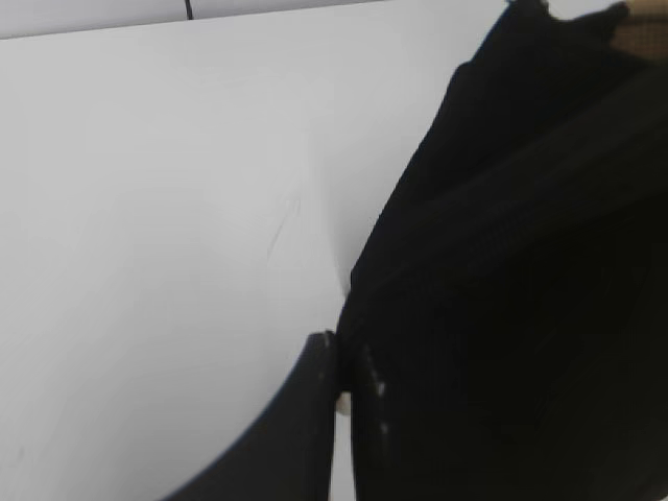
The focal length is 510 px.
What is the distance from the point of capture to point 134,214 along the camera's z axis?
1.076 feet

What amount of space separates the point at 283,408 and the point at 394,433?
19 millimetres

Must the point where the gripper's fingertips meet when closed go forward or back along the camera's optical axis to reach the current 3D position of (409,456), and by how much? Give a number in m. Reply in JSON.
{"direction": "back", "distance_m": 0.048}

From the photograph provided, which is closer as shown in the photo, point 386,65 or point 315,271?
point 315,271

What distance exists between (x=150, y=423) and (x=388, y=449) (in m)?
0.209

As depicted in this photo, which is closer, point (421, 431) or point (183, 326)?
point (421, 431)

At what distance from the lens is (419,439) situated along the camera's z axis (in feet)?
0.250

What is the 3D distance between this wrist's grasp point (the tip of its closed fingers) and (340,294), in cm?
18.0

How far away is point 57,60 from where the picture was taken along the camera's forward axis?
0.417 meters

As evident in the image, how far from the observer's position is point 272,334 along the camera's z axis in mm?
281

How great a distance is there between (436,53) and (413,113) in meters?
0.081

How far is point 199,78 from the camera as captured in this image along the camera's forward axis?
0.411 meters

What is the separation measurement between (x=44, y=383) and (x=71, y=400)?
0.059ft

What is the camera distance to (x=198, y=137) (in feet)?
1.221

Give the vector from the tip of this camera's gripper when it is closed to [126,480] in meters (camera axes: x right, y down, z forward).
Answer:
(-0.097, 0.078, 0.114)

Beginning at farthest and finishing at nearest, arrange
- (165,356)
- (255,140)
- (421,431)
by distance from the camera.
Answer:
1. (255,140)
2. (165,356)
3. (421,431)

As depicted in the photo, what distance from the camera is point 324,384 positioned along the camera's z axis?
9.2 centimetres

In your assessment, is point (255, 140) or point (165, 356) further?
point (255, 140)

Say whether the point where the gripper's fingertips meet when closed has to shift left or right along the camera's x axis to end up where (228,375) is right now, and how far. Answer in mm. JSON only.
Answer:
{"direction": "left", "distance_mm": 58}

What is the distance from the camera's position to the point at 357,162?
366mm

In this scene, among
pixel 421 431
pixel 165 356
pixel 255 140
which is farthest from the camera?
pixel 255 140

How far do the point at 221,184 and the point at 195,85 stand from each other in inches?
4.27

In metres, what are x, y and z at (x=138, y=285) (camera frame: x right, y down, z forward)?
(-0.114, 0.028, 0.296)

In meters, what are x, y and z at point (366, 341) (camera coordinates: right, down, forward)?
(0.006, 0.023, 0.111)

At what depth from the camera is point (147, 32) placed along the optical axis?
44.3 cm

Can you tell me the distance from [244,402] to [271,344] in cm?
3.3

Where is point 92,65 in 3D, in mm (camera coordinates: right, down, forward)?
(-197, -137, 416)
